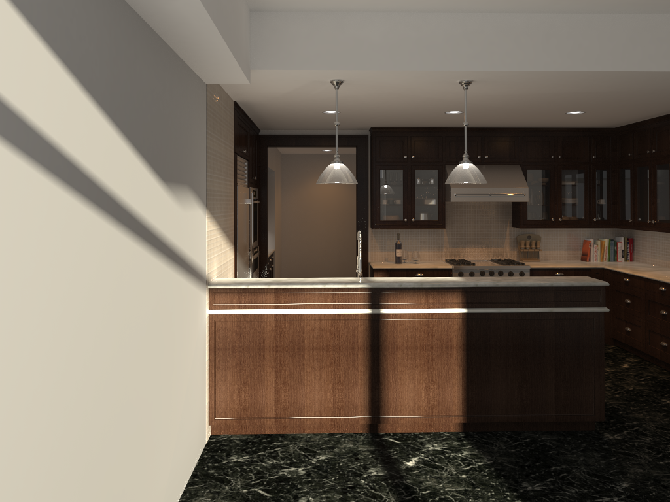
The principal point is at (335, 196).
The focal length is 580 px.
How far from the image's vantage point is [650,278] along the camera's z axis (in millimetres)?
5887

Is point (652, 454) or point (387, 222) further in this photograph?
point (387, 222)

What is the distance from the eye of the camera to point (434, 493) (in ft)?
10.8

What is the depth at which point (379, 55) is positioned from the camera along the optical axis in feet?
13.3

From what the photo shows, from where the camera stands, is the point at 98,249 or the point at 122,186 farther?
the point at 122,186

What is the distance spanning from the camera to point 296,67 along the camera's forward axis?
4.03 meters

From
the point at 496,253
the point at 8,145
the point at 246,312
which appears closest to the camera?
the point at 8,145

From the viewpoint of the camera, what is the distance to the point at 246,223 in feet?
20.2

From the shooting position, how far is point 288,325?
4.09 metres

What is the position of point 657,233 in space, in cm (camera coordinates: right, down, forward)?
(381, 44, 681)

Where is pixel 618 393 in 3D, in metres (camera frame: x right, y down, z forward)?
(2.46, 1.71, 5.01)

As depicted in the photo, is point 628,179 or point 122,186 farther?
point 628,179

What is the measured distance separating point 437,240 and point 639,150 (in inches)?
101

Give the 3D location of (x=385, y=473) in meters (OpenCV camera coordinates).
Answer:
(0.31, 1.70, 3.54)

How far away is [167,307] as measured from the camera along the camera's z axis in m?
2.99

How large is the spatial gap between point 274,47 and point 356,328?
2.06m

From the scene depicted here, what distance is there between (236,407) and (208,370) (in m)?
0.33

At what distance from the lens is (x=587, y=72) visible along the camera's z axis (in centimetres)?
414

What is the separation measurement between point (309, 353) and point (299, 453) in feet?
2.13

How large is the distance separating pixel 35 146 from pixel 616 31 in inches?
153

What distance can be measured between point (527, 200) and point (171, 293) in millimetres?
4963

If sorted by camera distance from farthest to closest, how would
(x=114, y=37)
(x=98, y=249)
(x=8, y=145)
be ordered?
(x=114, y=37)
(x=98, y=249)
(x=8, y=145)

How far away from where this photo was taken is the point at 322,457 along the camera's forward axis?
376 centimetres
